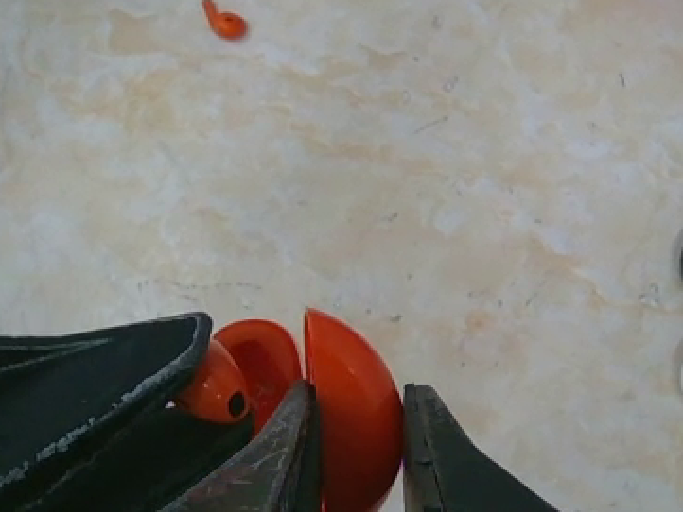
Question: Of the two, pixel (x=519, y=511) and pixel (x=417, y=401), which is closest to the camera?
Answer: pixel (x=519, y=511)

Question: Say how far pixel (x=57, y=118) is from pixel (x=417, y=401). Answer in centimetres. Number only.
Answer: 37.3

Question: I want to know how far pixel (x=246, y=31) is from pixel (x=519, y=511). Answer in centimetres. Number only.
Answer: 39.2

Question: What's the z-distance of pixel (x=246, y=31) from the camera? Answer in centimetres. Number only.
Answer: 43.3

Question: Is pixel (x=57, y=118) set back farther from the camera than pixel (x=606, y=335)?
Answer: Yes

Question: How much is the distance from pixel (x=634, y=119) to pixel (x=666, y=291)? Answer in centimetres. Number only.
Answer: 9.3

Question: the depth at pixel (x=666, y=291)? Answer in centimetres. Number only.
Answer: 35.9

